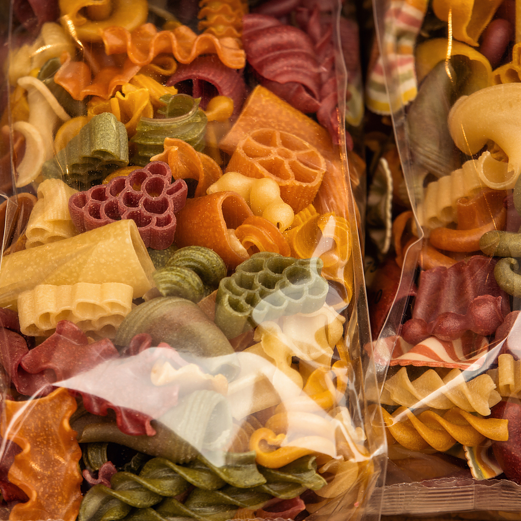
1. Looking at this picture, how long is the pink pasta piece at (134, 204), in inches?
around 1.2 inches
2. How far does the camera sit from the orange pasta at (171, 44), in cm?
around 26.8 centimetres
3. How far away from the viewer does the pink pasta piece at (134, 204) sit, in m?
around 0.231 metres
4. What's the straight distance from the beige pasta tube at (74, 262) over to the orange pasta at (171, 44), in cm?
around 8.6 centimetres
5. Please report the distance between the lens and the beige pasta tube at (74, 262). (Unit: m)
around 0.222 metres
